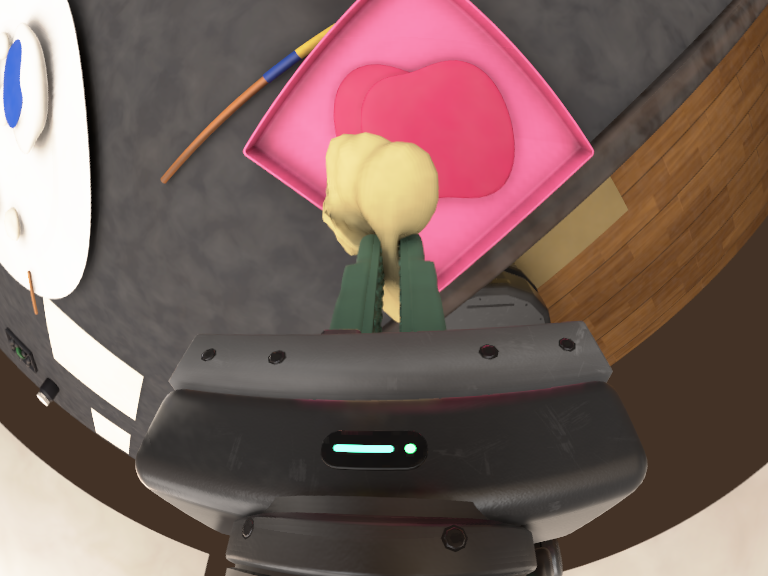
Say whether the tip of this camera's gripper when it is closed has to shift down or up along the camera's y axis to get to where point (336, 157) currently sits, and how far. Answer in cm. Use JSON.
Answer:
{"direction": "up", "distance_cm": 4.6}

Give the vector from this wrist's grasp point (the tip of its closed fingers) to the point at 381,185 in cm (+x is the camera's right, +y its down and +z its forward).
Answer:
(-0.5, -2.5, -3.1)

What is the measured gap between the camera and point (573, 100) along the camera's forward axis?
0.827 ft

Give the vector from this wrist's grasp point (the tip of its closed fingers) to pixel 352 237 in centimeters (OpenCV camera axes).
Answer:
(-2.0, -0.6, -0.7)

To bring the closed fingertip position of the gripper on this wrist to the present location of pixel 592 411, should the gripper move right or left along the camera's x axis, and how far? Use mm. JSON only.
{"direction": "right", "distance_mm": 38}

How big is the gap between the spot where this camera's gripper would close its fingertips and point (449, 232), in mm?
199

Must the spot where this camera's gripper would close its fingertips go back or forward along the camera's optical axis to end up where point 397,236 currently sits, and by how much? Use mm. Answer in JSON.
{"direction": "back", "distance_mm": 23}

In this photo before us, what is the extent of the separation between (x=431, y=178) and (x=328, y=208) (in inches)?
2.28

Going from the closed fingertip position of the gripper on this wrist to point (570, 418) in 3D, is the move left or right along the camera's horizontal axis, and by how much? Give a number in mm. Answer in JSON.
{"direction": "right", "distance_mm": 32}

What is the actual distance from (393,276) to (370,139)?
6.6 centimetres

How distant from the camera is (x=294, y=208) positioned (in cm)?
34.0

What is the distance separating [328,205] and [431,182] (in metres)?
0.06

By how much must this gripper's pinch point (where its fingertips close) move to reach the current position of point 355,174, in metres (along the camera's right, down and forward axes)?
(-0.017, -0.034, -0.020)

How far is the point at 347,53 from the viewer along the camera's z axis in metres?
0.23

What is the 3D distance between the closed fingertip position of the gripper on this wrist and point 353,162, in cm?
4.9

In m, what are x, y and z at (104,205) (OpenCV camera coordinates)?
(-0.410, -0.121, 0.332)

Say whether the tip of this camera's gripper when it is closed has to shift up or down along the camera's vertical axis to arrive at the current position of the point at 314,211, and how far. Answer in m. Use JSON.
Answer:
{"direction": "up", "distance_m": 0.066}

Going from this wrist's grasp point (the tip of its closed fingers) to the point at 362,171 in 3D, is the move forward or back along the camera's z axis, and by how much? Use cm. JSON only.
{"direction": "back", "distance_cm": 2.6}

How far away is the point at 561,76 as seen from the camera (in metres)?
0.24

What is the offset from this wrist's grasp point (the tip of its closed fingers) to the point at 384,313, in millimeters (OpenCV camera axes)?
(-3, 53, 257)
